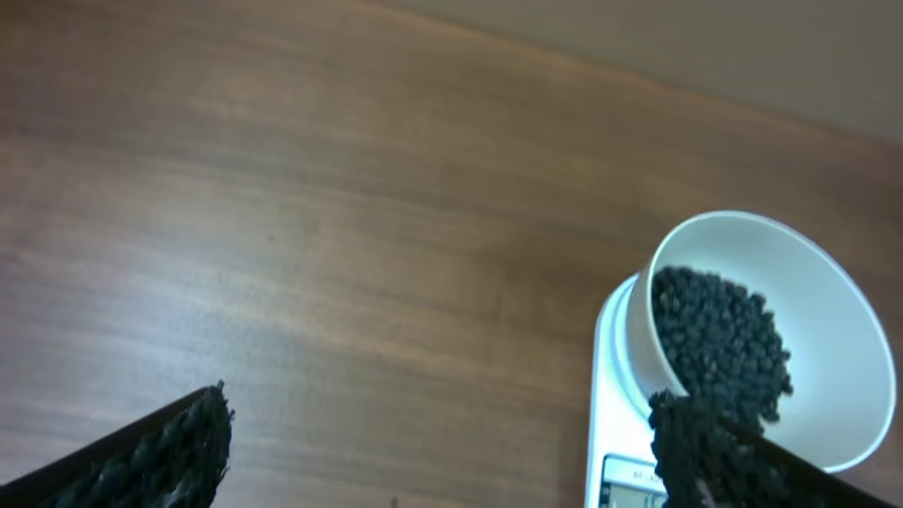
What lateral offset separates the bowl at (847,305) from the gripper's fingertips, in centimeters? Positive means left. -27
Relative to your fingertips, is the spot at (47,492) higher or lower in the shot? lower
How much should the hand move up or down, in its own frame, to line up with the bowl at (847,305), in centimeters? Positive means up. -10
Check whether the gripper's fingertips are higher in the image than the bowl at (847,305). no
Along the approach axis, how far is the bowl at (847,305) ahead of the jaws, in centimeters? 20
